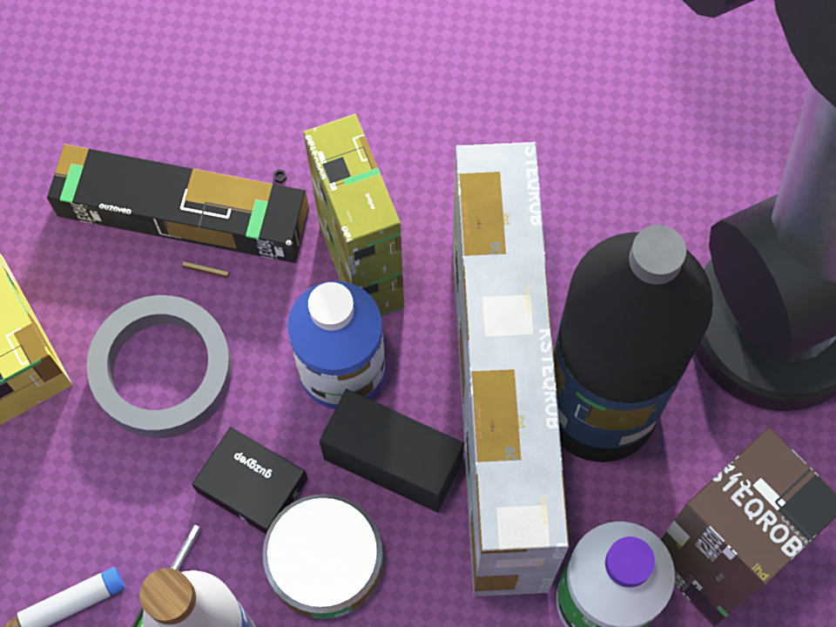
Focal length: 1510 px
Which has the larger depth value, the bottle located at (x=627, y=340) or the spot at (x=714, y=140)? spot at (x=714, y=140)
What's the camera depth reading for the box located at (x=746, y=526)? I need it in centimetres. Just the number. 92.7
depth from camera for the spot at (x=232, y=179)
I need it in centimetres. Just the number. 116.2
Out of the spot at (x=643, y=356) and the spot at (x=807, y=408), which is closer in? spot at (x=643, y=356)
